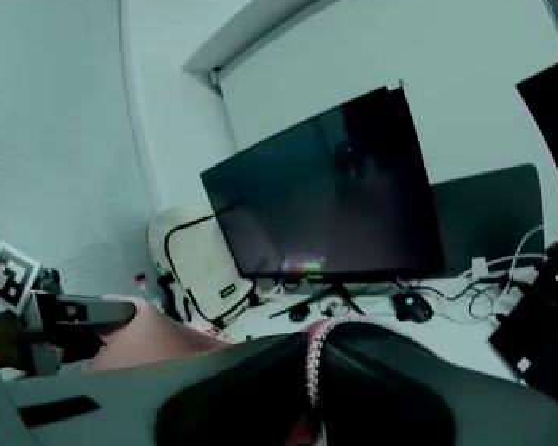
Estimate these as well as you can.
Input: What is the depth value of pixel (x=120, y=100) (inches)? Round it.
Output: 31in
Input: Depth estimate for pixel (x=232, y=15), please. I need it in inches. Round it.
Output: 29in
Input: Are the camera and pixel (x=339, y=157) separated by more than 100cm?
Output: No
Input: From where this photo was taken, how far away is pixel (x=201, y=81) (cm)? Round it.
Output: 105cm
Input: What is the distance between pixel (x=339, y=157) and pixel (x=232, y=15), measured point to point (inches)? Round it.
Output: 31in
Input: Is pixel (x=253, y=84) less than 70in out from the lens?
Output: Yes
